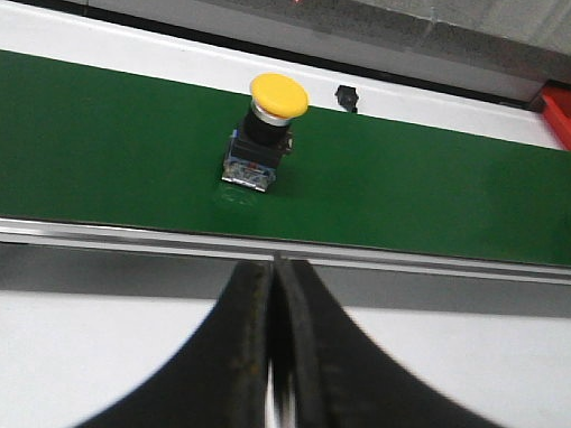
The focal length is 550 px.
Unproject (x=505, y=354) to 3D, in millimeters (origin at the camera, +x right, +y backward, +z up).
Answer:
(175, -457, -111)

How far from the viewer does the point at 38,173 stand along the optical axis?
32.4 cm

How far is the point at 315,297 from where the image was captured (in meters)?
0.103

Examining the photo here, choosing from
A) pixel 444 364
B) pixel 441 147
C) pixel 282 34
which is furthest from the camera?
pixel 282 34

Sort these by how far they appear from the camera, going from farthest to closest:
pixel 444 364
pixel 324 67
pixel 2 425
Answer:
pixel 324 67, pixel 444 364, pixel 2 425

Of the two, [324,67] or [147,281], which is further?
[324,67]

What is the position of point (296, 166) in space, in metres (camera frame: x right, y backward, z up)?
(0.008, -0.408, 0.036)

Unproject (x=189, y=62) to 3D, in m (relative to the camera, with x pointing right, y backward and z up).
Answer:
(-0.103, -0.572, 0.161)

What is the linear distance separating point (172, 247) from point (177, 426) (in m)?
0.283

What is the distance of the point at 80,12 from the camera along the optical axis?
56.3cm

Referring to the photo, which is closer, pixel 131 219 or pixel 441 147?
pixel 131 219

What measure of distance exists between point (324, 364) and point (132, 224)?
26.4 cm

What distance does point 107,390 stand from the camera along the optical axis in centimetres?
32.8

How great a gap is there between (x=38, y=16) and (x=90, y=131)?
0.829ft

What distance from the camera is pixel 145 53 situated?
55.4cm

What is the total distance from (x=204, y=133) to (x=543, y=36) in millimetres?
522

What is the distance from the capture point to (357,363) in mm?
79

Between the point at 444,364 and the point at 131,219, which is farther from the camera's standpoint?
the point at 444,364

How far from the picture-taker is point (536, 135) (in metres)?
0.727

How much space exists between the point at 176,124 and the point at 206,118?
0.087 feet

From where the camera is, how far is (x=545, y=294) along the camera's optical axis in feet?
1.708

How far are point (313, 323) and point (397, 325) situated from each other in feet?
1.194

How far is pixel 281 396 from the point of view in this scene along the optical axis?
10.6 cm
